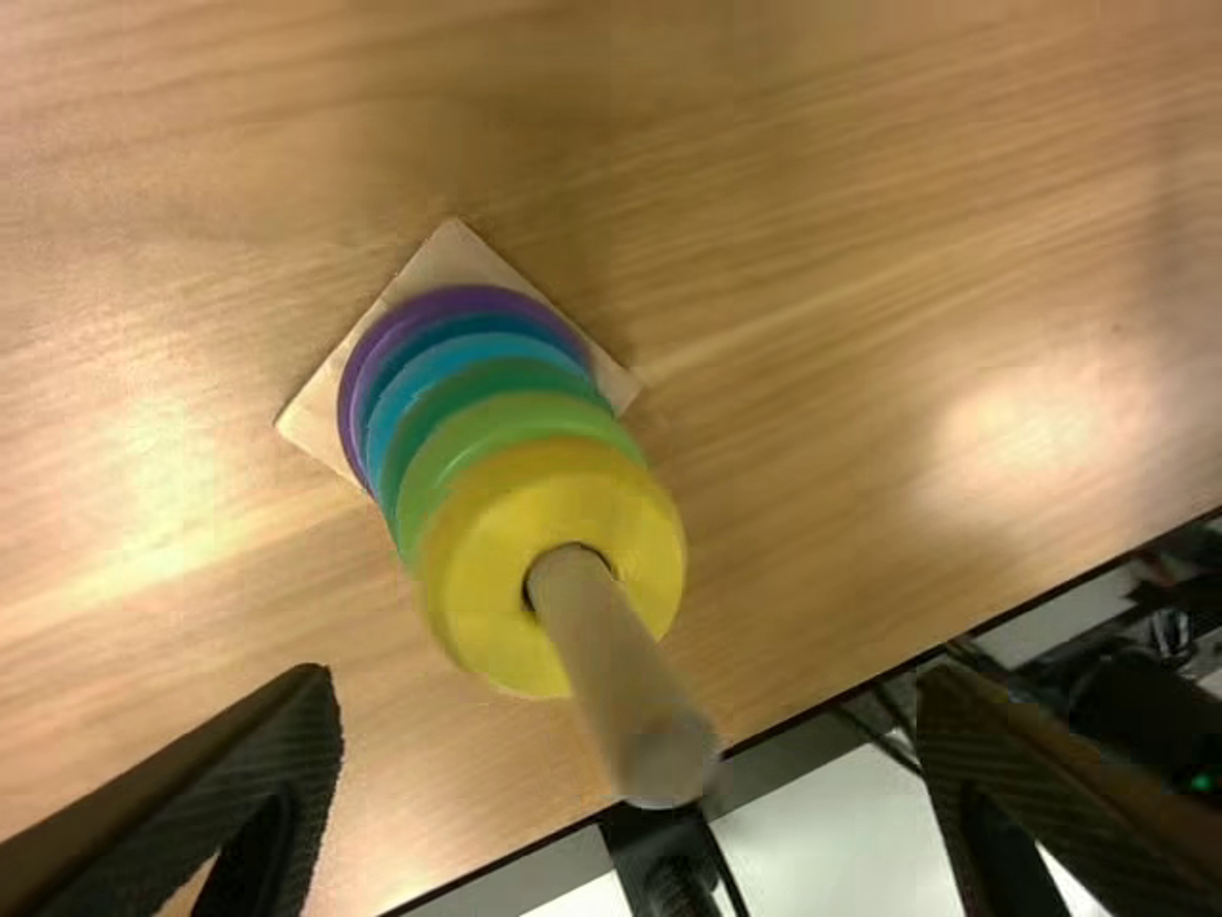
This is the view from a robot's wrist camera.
### What would you say the width of the peg near x=621, y=690 is?
0.014 meters

### Where along the depth axis is the peg near x=621, y=690, counting from the camera?
A: 0.030 meters
B: 0.016 meters
C: 0.097 meters
D: 0.054 meters
C: 0.097 meters

